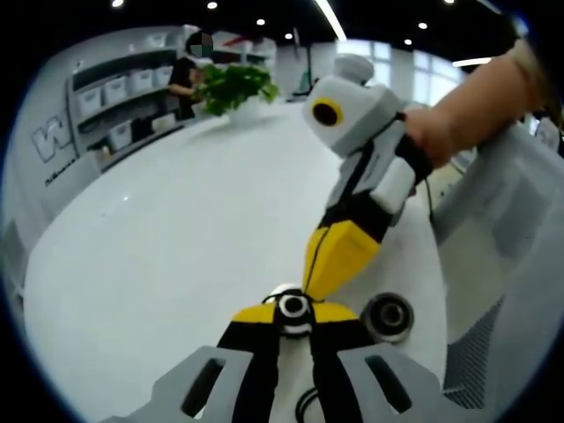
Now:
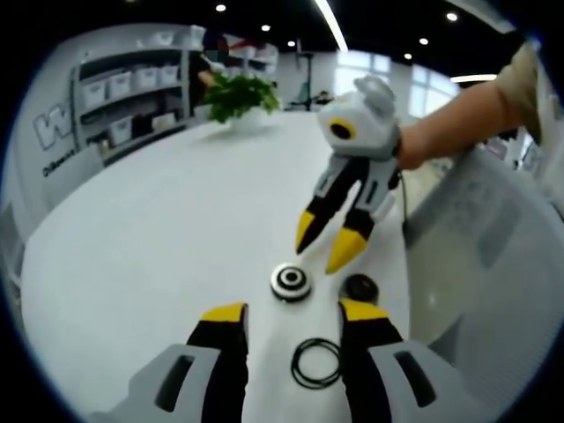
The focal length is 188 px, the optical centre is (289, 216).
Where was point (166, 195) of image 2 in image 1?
[154, 197]
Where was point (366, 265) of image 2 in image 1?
[395, 280]
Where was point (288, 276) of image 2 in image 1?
[288, 304]
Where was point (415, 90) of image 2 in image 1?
[418, 76]
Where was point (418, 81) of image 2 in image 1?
[420, 67]
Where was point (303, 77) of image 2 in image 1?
[303, 67]
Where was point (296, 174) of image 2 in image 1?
[300, 163]
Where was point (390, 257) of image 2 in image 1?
[421, 263]
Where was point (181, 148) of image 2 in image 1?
[177, 146]
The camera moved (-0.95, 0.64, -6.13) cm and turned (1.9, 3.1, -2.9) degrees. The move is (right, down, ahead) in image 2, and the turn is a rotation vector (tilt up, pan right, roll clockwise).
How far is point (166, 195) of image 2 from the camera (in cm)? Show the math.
Same point in image 1: (154, 197)
Lens distortion: too large to triangulate
Depth by eye ≈ 34.8 cm
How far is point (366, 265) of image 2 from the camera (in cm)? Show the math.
Same point in image 1: (395, 280)
Lens distortion: too large to triangulate
Depth by eye ≈ 21.8 cm
